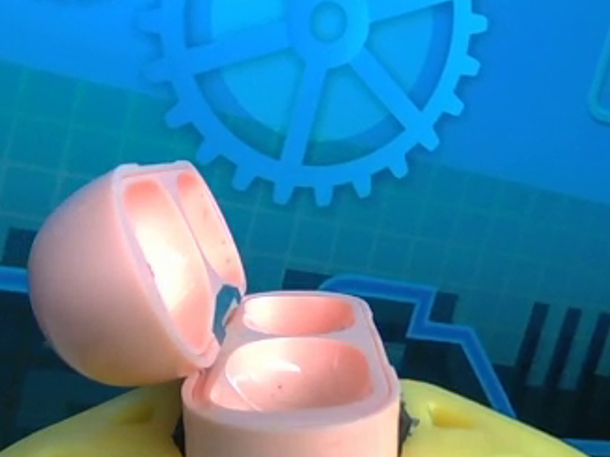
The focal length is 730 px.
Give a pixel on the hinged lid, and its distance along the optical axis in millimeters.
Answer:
(107,282), 63 millimeters

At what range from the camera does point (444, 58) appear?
0.600 meters

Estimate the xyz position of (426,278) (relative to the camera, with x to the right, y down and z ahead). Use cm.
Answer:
(10.7, 4.3, 65.3)

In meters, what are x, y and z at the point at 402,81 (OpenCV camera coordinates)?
(0.079, -0.121, 0.590)

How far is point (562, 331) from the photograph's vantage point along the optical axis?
73.3cm

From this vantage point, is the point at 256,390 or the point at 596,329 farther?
the point at 596,329

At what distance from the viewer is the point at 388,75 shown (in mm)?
585

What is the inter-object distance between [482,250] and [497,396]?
0.504ft

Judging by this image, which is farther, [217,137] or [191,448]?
[217,137]

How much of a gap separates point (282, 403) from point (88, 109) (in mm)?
459

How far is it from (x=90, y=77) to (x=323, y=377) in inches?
18.01

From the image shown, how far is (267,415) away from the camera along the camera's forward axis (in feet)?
0.216

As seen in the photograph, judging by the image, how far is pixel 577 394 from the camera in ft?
2.508

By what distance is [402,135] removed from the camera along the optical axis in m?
0.604

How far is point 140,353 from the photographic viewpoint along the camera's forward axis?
0.066 m

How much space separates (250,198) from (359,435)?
507 mm

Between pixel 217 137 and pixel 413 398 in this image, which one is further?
pixel 217 137

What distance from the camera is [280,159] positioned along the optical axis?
0.569 metres
